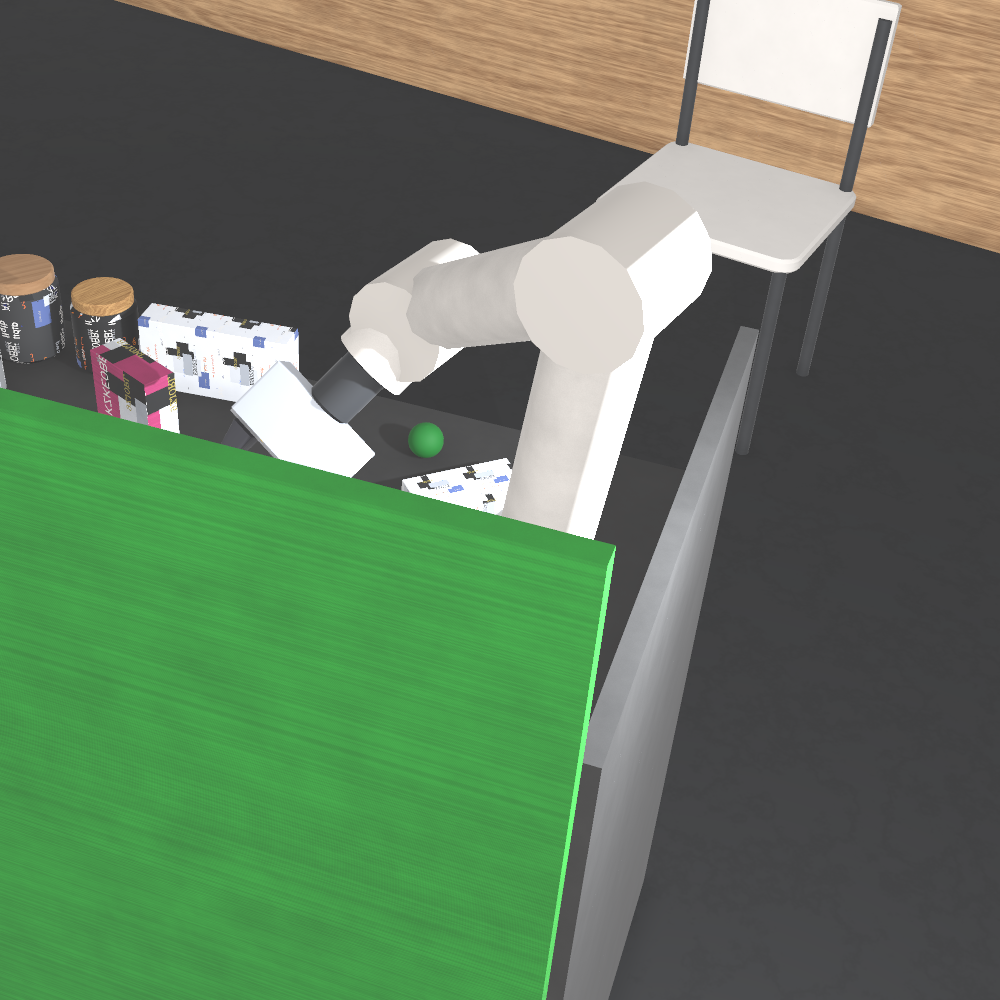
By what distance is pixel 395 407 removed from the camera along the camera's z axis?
65.47 inches

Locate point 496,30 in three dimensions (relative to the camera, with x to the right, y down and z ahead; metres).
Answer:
(-0.011, -1.425, 4.223)

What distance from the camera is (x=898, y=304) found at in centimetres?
352.6

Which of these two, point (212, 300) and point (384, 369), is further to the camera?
point (212, 300)

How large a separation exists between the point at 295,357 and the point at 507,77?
290.4cm

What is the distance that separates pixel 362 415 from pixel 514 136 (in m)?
2.756

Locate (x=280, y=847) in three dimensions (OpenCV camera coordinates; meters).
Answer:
(-0.166, 0.263, 1.052)

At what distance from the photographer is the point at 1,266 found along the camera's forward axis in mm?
1649

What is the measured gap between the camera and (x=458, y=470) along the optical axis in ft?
4.968

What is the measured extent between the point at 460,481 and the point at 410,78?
3.262 m

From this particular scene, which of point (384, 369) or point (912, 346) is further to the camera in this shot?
point (912, 346)

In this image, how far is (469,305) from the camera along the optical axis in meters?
1.034

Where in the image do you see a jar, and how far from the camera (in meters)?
(102, 316), 1.622 meters

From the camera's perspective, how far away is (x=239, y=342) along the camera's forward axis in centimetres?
159.6

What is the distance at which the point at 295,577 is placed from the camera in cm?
88.1

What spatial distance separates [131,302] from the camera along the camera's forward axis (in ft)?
5.384

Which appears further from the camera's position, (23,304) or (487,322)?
(23,304)

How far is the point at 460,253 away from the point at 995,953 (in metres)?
1.389
